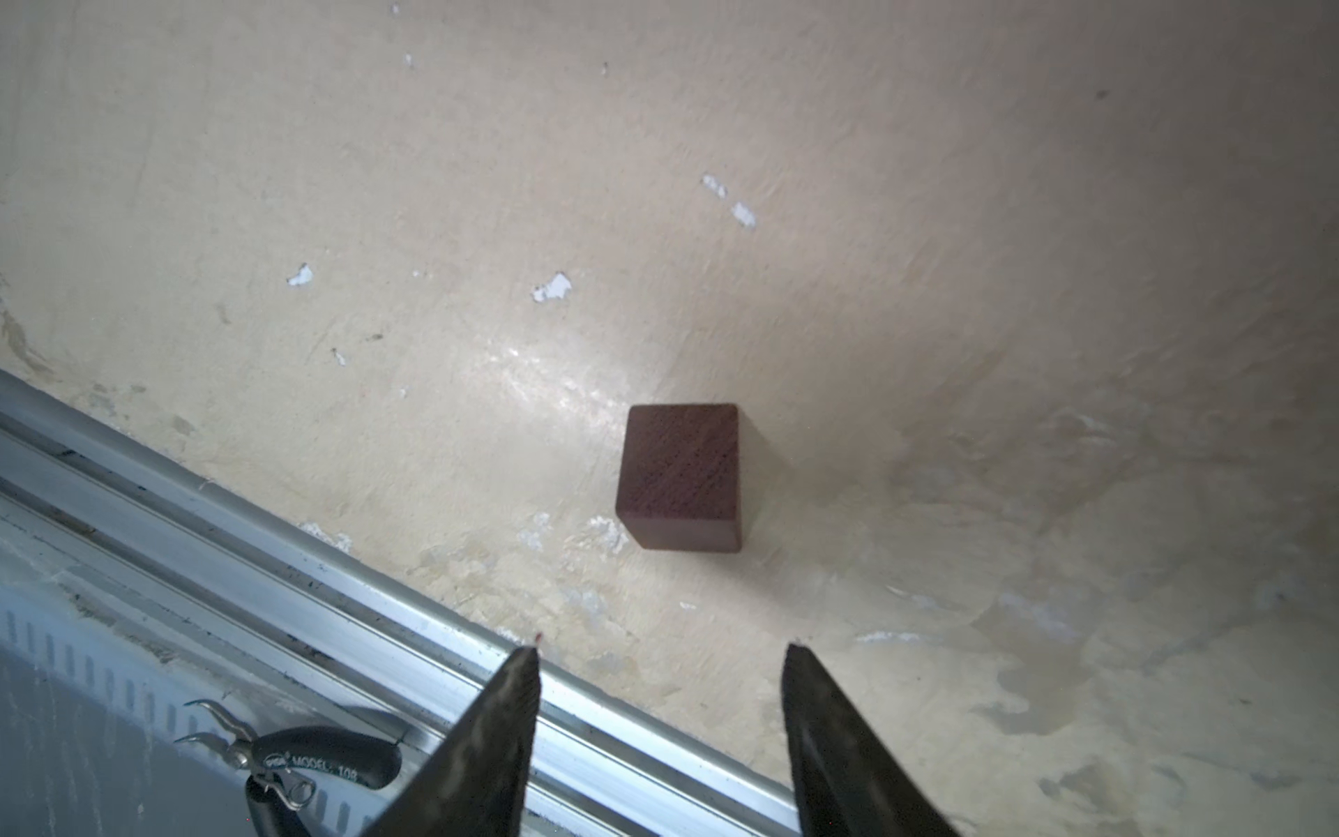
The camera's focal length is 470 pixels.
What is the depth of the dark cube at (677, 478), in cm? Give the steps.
True size ≈ 3.0 cm
Edge pixels: (618, 478), (740, 478)
Size in pixels = 740 - 618 = 122 px
Distance = focal length · true size / size in pixels = 470 · 3.0 / 122 = 11.6 cm
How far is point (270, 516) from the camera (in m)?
0.170
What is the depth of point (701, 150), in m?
0.110
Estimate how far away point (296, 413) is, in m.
0.153
